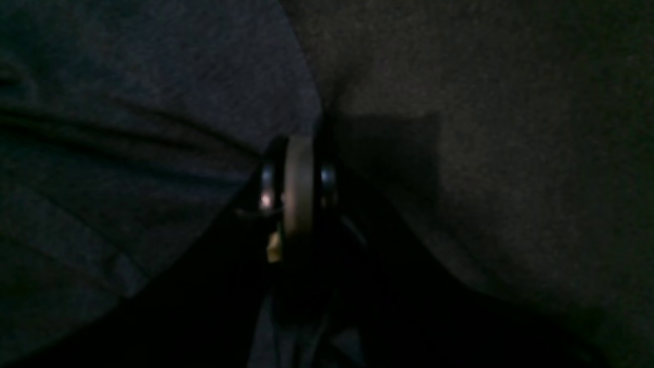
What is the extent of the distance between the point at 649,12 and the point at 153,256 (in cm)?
17.6

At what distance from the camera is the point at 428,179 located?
0.116 m

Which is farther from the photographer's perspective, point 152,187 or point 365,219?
point 152,187

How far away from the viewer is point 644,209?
11.8 centimetres

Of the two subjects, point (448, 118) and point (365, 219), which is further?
point (448, 118)

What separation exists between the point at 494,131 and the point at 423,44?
3.6 cm

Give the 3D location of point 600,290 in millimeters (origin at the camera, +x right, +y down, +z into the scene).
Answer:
(98, 38, 127)

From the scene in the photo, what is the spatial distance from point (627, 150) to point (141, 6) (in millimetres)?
158

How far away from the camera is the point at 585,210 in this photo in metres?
0.118

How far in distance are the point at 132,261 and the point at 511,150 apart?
5.45 inches

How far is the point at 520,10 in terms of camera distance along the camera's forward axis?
0.102 m

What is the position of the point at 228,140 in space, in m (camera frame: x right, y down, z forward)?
(-0.032, -0.014, 0.109)

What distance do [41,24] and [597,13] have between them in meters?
0.167

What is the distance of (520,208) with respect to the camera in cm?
11.8

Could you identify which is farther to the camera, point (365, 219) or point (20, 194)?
point (20, 194)

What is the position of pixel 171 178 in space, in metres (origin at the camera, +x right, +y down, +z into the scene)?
(-0.054, -0.002, 0.115)

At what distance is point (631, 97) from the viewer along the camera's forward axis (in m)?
0.109

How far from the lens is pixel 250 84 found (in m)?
0.106

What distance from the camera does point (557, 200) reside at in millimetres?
117

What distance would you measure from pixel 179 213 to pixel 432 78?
0.313 feet

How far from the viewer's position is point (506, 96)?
0.109m
